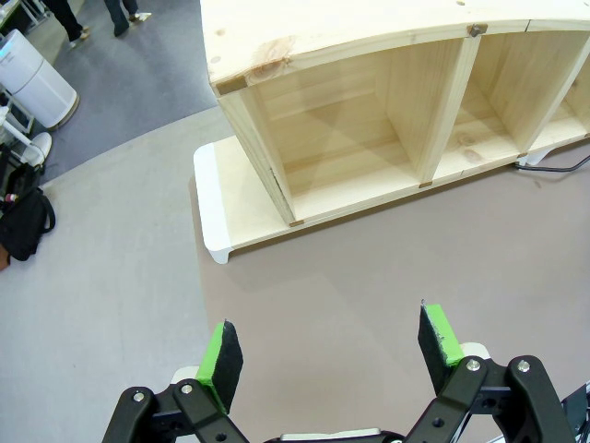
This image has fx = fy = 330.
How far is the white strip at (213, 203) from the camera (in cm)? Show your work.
Actual span ≈ 3.7 cm
Edge pixels: (199, 206), (222, 202)
Span in the image = √((222 - 199)² + (206 - 202)²) = 23 px
Depth = focal length · actual span / span in the image = 330 · 3.7 / 23 = 53.1 cm
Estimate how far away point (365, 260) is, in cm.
48.8
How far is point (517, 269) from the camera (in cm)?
43.9
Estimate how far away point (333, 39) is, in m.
0.199
